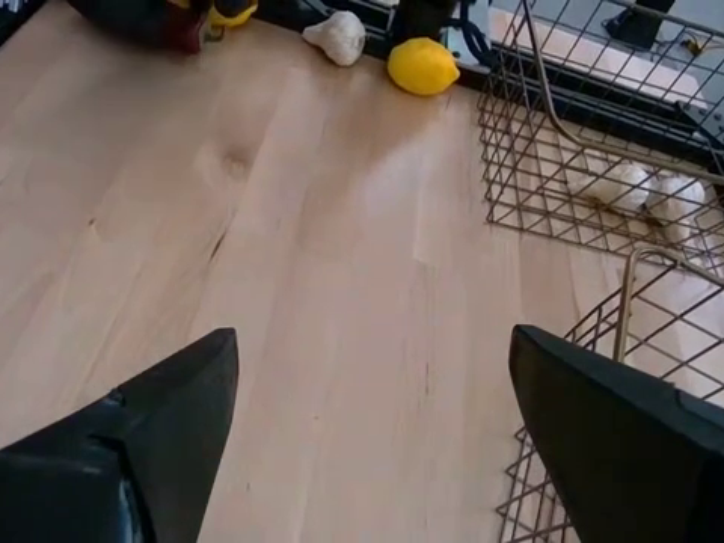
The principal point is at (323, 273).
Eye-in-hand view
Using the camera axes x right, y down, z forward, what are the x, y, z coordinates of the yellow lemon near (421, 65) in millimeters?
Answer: (98, -201, 474)
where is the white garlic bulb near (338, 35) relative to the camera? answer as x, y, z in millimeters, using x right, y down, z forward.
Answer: (17, -232, 478)
